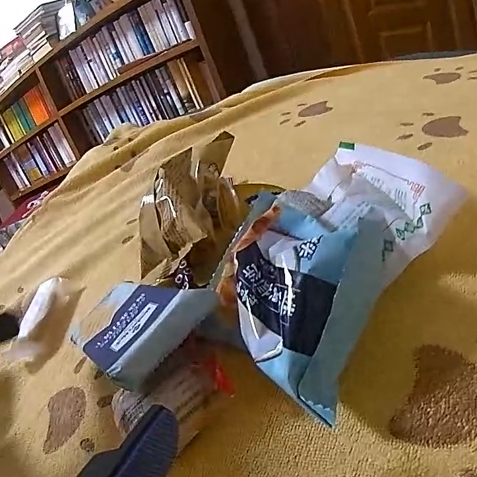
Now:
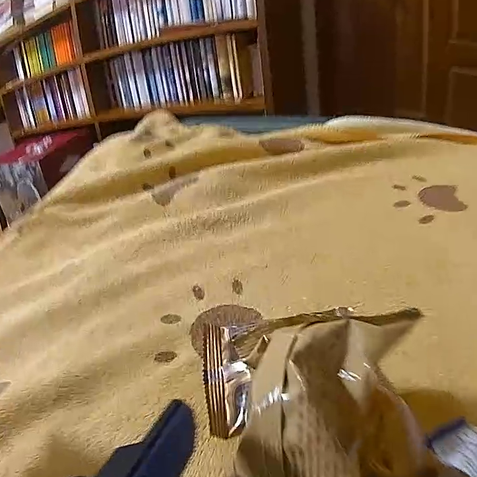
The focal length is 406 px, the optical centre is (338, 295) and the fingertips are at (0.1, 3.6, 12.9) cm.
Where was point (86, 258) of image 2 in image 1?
[80, 215]
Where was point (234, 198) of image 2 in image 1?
[173, 152]
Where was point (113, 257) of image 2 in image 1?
[97, 207]
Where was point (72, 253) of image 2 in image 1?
[71, 216]
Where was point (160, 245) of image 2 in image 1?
[126, 190]
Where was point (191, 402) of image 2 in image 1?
[141, 251]
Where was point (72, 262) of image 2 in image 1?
[71, 220]
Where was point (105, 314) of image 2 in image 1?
[92, 234]
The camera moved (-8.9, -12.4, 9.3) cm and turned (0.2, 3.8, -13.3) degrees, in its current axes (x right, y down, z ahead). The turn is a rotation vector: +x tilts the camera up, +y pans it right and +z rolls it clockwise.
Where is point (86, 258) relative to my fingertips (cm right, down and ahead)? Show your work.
Same point in image 1: (80, 215)
Lens distortion: too large to triangulate
Estimated depth: about 26.0 cm
Right of the camera: about -18.7 cm
Down from the camera: about -2.7 cm
Offset = (right, down, depth) - fingertips = (-18.7, -2.7, 26.0) - (0.1, 3.6, 12.9) = (-18.8, -6.3, 13.1) cm
Would closing now pinch that exact spot? no
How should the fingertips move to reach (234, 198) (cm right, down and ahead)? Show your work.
Same point in image 1: (173, 152)
Lens distortion: too large to triangulate
Estimated depth: about 30.9 cm
Right of the camera: about -8.2 cm
Down from the camera: about -7.7 cm
Offset = (right, down, depth) - fingertips = (-8.2, -7.7, 30.9) - (0.1, 3.6, 12.9) = (-8.3, -11.3, 18.0) cm
Would closing now pinch that exact spot? no
